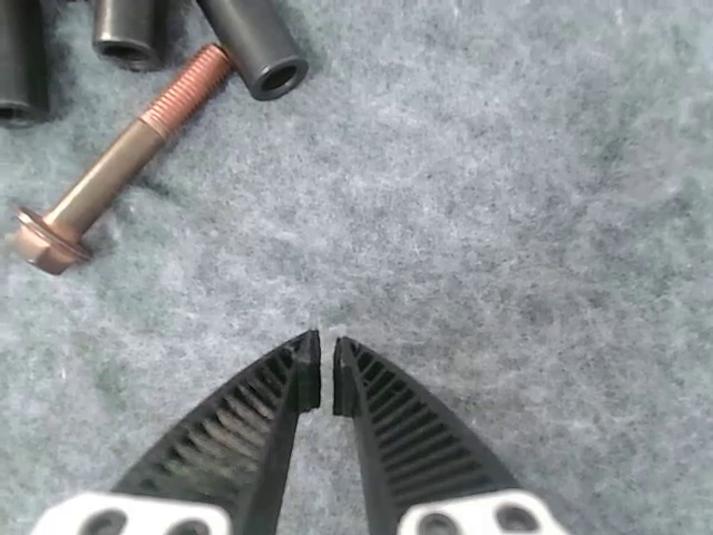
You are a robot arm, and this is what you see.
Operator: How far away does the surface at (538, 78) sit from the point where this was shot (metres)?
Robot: 0.145 meters
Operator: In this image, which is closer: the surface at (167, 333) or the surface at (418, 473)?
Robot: the surface at (418, 473)
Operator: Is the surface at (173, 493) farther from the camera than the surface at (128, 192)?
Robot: no
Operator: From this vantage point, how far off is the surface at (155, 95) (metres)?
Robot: 0.141 meters
